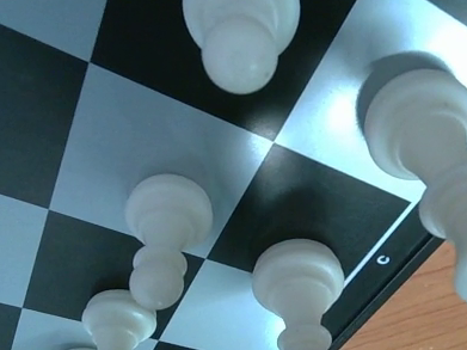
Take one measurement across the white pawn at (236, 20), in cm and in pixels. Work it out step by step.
Actual size ≈ 1.6 cm
Opposite edges: (185, 20), (297, 20)
Size in pixels = 297 - 185 = 112 px
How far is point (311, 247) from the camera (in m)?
0.10
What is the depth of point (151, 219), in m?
0.08
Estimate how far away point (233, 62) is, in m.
0.06
